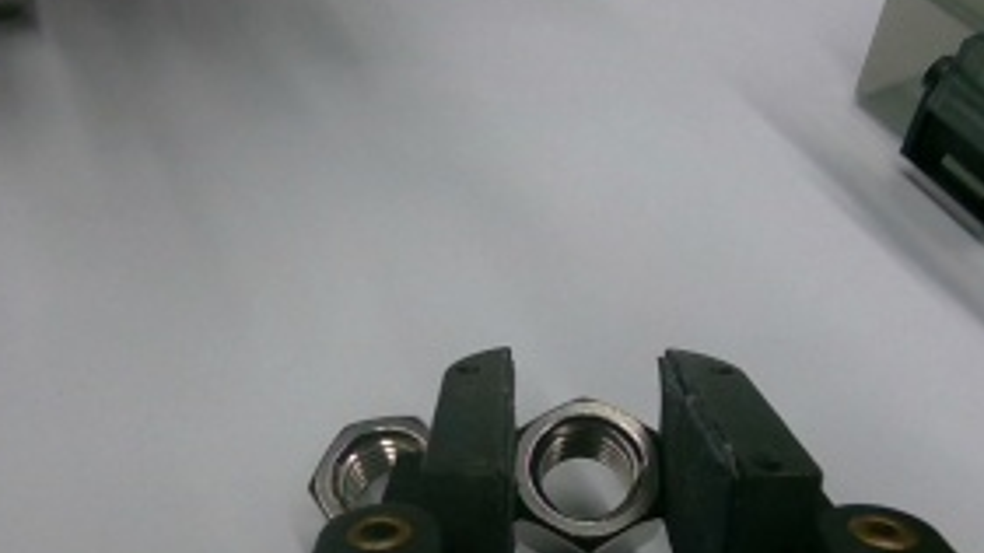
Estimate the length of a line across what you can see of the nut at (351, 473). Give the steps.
Physical span ≈ 1.7 cm
Edges: (319, 509), (405, 416)
Apparent span = √((405 - 319)² + (509 - 416)²) = 127 px
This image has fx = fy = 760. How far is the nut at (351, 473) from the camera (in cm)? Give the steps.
Depth = focal length · physical span / apparent span = 760 · 1.7 / 127 = 10.2 cm
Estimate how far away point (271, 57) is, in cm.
20.0
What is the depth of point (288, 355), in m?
0.14
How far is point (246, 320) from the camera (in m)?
0.15
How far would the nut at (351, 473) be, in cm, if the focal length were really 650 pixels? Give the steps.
Depth = focal length · physical span / apparent span = 650 · 1.7 / 127 = 8.7 cm
